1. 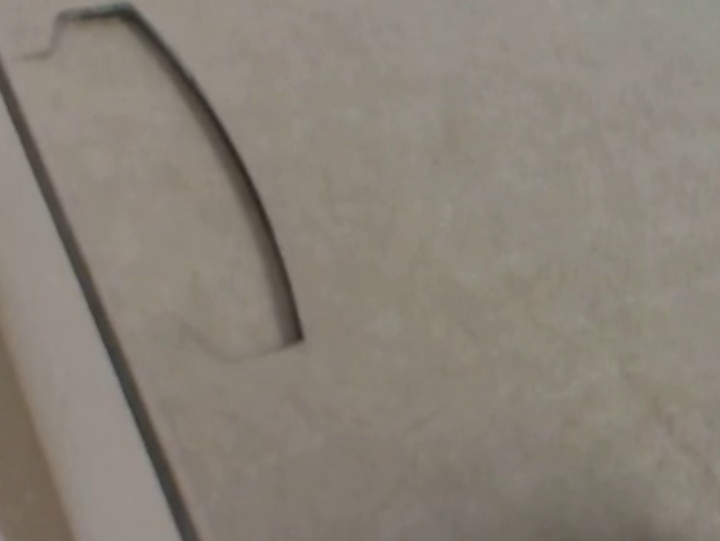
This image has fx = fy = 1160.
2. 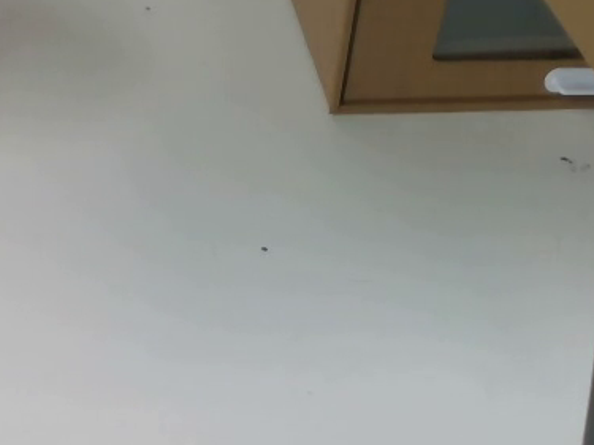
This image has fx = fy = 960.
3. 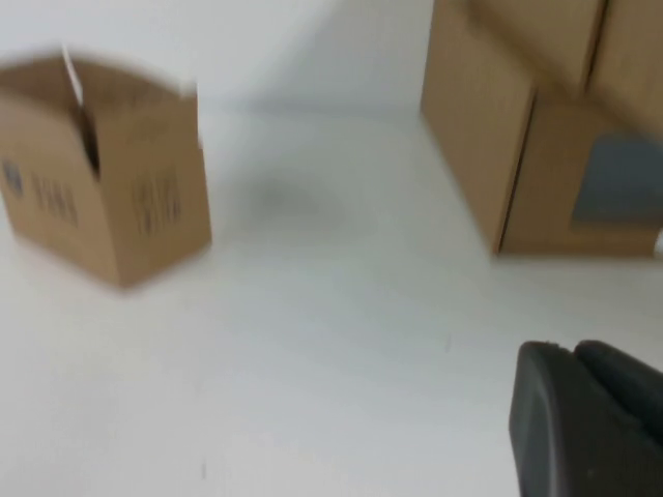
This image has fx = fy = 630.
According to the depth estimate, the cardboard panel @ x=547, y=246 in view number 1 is 0.14 meters from the camera.
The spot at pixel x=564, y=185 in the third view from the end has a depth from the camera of 0.15 meters.
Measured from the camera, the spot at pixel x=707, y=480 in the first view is 0.12 meters away.
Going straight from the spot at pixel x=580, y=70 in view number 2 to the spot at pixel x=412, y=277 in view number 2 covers 0.17 meters.
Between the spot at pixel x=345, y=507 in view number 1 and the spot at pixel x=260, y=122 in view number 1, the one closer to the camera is the spot at pixel x=345, y=507 in view number 1.
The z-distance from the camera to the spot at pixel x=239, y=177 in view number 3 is 0.60 meters.
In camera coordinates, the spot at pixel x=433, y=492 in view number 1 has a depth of 0.12 meters.
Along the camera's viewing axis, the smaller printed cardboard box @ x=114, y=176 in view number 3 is 0.38 meters out.
